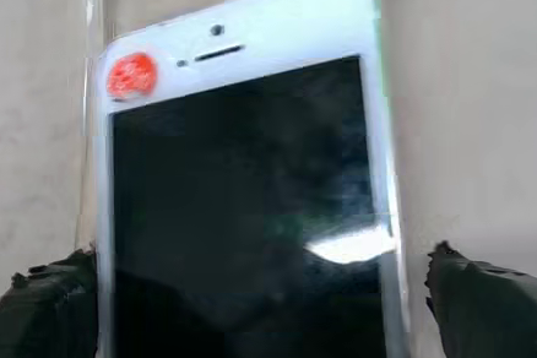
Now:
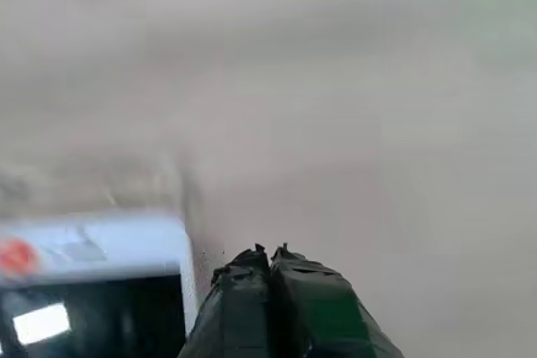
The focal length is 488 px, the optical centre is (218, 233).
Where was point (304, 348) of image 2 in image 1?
on the gripper
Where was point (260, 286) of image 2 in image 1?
on the gripper
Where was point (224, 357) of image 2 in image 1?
on the gripper
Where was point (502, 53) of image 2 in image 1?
out of view
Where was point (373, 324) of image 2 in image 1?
on the gripper
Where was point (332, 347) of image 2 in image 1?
on the gripper
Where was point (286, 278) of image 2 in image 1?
on the gripper
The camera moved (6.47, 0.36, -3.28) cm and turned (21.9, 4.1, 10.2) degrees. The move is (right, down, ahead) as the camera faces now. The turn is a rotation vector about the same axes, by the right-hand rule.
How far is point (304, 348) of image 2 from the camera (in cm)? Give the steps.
In image 1: it moves with the camera, so can't triangulate
Depth ≈ 6.4 cm
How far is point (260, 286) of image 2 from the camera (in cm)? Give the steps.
In image 1: it moves with the camera, so can't triangulate
Depth ≈ 7.8 cm
